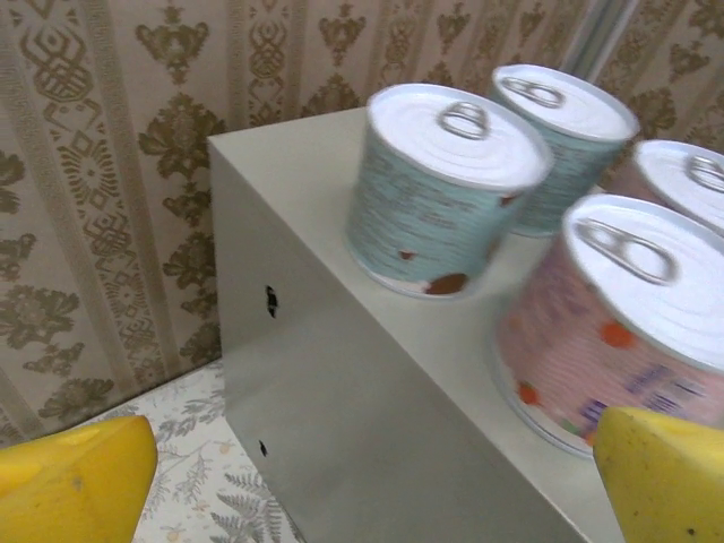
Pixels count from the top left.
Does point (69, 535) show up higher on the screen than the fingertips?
No

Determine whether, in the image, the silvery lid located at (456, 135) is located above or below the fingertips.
Above

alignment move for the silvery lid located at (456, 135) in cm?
right: 3.3 and up: 4.5

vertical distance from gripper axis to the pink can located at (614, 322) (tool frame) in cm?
up: 0.6

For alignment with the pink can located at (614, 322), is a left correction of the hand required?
No

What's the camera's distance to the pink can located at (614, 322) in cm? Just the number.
12.1

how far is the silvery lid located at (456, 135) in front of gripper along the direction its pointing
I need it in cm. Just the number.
11.0

